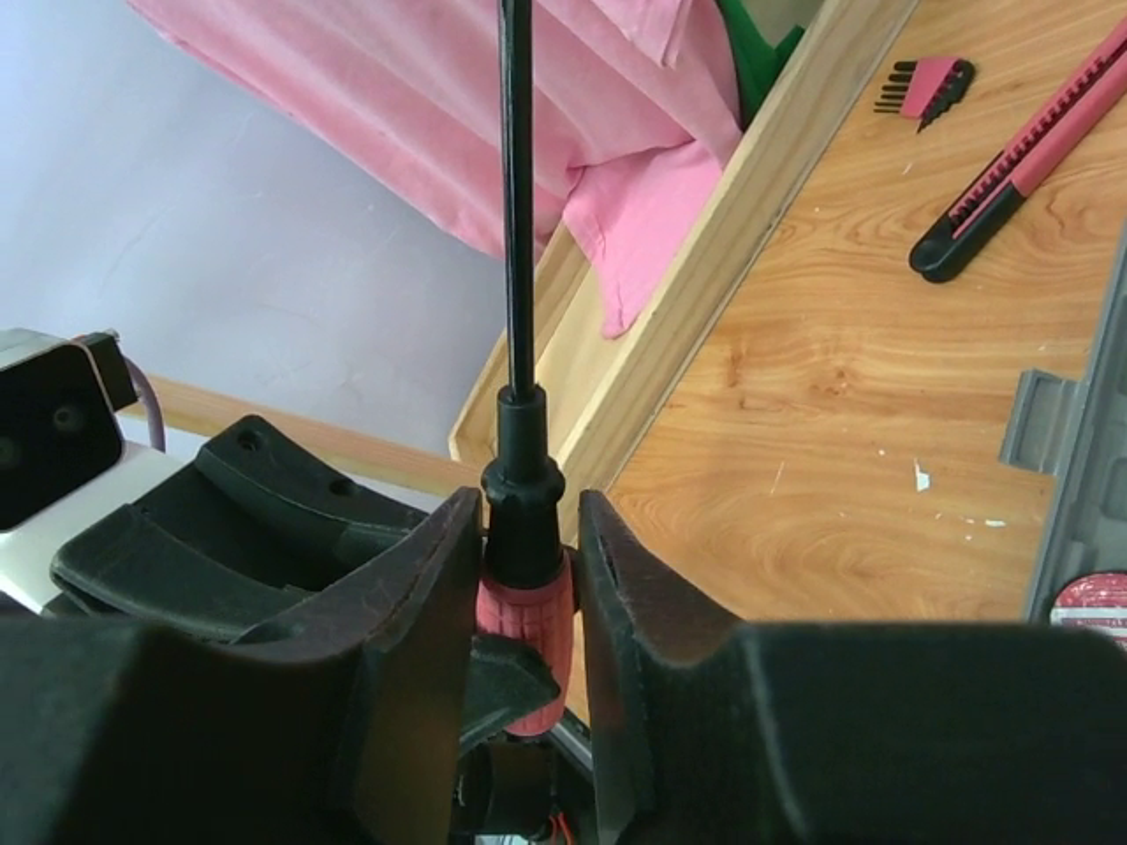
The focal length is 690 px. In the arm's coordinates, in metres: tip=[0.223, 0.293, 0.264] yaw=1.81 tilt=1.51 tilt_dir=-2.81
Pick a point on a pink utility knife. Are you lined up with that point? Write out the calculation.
Pink utility knife: pixel (1085, 97)
Going straight down, the gripper lands at: (1083, 670)
Offset right in the picture ≈ 0.104 m
Offset up in the picture ≈ 0.232 m
Picture right, in the arm's axes = (cos(yaw), sin(yaw)) = (cos(1.81), sin(1.81)) = (-0.237, 0.972)
Picture up, in the arm's axes = (-sin(yaw), cos(yaw)) = (-0.972, -0.237)
Move = offset right * picture right + offset up * picture up = 0.104 * (-0.237, 0.972) + 0.232 * (-0.972, -0.237) = (-0.250, 0.046) m
New position = tip + move = (0.223, 0.293) + (-0.250, 0.046) = (-0.027, 0.339) m
Distance to move = sqrt((-0.250)^2 + 0.046^2) = 0.254 m
Lined up (within 0.02 m)? 0.254 >= 0.02, so no
